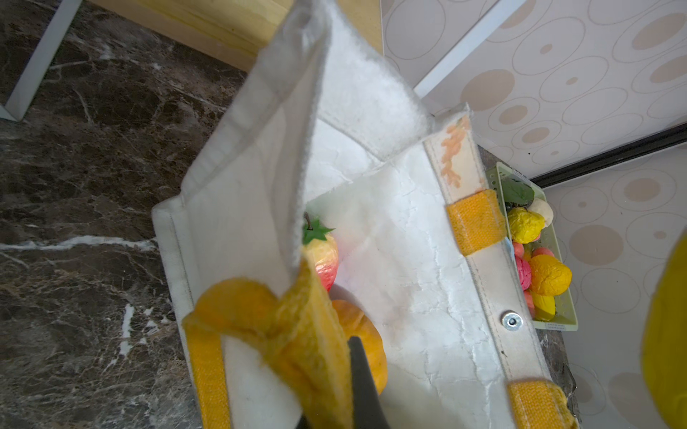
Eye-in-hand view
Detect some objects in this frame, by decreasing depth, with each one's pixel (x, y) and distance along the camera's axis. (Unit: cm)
- green plastic basket: [565, 319], 50.5 cm
- yellow fruit: [545, 306], 49.5 cm
- green vegetable: [515, 192], 48.1 cm
- yellow fruit: [525, 226], 47.9 cm
- pink fruit: [524, 268], 47.1 cm
- yellow fruit: [550, 277], 45.8 cm
- yellow fruit: [353, 321], 22.4 cm

